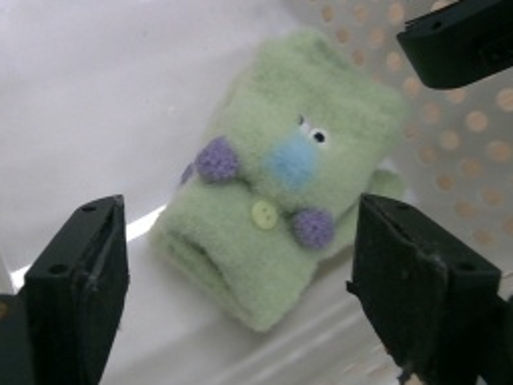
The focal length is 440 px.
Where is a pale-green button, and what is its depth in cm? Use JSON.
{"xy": [265, 217], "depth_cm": 16.4}
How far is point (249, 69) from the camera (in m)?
0.179
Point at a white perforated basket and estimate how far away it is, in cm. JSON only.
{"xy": [33, 71], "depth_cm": 20.9}
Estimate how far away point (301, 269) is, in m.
0.166
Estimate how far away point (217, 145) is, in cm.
16.1
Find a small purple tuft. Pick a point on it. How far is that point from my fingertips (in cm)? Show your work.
Where the fingertips would meet: at (245, 223), depth ≈ 11.4 cm
Small purple tuft: at (313, 225), depth ≈ 16.3 cm
Forward = object depth − fingertip depth = 16.3 − 11.4 = 4.9 cm
Right of the fingertips ≈ 3.0 cm
Down from the fingertips ≈ 0.4 cm
Total distance = √(forward² + right² + down²) = √(4.9² + 3.0² + 0.4²) = 5.8 cm
